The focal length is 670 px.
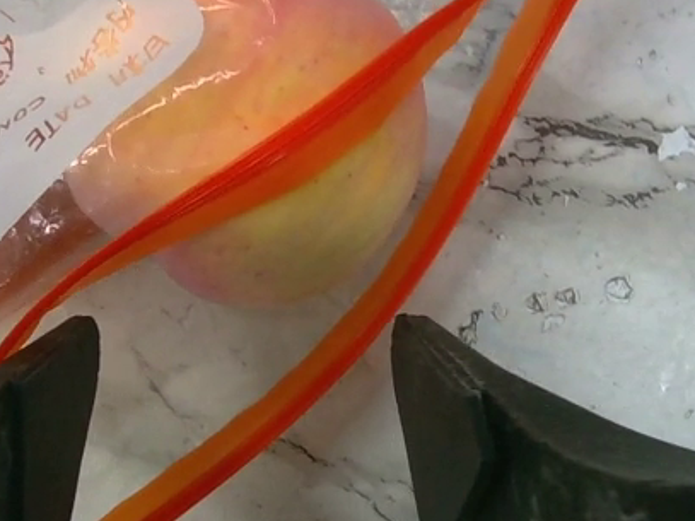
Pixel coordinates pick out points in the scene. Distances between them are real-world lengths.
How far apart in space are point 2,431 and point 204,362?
0.10 m

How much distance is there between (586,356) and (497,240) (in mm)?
35

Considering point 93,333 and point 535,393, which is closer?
point 535,393

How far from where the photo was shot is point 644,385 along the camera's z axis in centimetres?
16.3

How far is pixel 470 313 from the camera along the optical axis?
17.4cm

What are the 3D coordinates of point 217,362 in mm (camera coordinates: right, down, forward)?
(-37, 29, 187)

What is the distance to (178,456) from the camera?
7.29 inches

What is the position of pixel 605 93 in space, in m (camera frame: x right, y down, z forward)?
(0.064, -0.042, 0.174)

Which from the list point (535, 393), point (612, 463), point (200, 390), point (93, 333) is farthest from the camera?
point (200, 390)

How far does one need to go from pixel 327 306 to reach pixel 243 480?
5.2 centimetres

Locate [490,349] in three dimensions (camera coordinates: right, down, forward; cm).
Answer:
(3.5, 2.2, 17.1)

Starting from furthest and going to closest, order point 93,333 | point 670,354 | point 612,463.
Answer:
point 670,354
point 93,333
point 612,463

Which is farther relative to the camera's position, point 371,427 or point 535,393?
point 371,427

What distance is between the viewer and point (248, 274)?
138 mm

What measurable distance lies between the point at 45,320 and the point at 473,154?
0.445 ft

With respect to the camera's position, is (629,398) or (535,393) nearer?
(535,393)

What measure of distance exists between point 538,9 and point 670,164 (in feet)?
0.17

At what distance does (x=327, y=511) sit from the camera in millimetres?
174

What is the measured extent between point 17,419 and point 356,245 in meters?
0.07

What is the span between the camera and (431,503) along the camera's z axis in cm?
12.0

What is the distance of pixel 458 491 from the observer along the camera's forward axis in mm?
104

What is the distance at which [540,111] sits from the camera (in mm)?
177

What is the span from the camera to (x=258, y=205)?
12.7 cm
